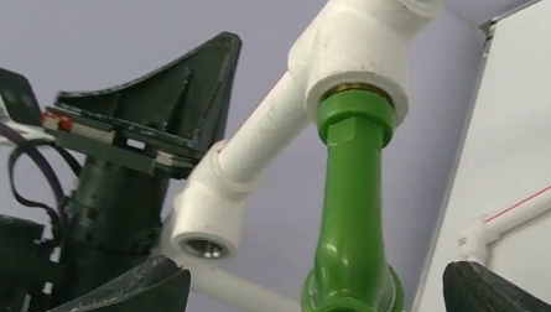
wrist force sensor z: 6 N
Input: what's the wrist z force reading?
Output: 6 N
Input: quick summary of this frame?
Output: White pipework with a green fitting screwed into it, black mechanical hardware with cables on the left, and dark gripper tips at the bottom edge.
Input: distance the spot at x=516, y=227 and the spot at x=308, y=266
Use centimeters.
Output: about 27 centimeters
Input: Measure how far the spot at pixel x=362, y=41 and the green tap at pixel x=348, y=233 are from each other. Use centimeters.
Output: about 7 centimeters
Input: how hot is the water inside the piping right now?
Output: Can't tell water temperature from a photo.
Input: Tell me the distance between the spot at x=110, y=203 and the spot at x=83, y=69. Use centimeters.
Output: about 34 centimeters
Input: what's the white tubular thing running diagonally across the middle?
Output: a plastic pipe
